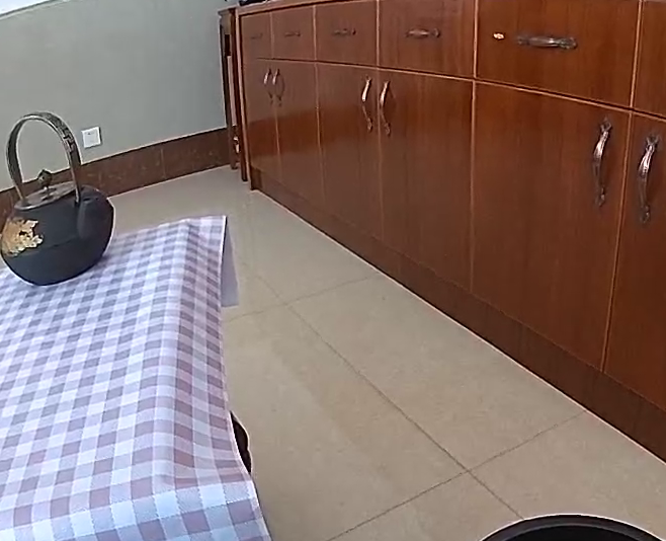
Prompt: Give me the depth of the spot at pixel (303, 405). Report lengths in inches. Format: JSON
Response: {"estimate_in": 46.8}

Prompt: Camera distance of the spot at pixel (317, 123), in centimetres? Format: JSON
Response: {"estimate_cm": 184.0}

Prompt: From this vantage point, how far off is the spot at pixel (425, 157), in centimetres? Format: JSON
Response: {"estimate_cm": 134.7}

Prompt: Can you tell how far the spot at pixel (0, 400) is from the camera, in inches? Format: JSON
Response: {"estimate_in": 18.7}

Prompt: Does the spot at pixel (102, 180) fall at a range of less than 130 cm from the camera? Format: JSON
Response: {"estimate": false}

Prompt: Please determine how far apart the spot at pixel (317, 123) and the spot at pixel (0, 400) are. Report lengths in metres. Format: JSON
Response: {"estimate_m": 1.485}

